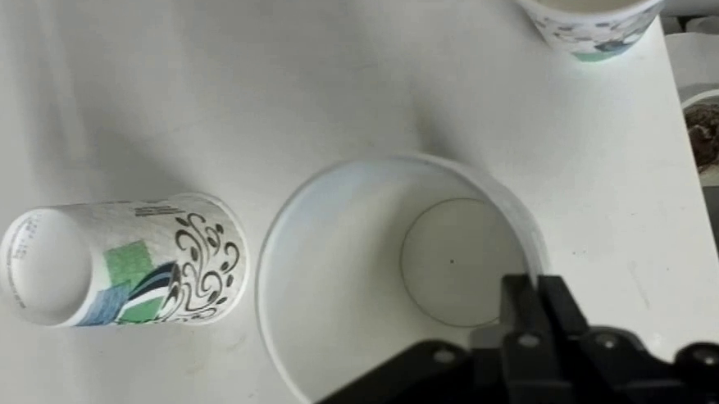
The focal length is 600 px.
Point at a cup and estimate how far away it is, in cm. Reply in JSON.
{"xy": [131, 261], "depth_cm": 30.7}
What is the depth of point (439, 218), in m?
0.258
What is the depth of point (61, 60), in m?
0.425
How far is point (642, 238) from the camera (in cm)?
32.9
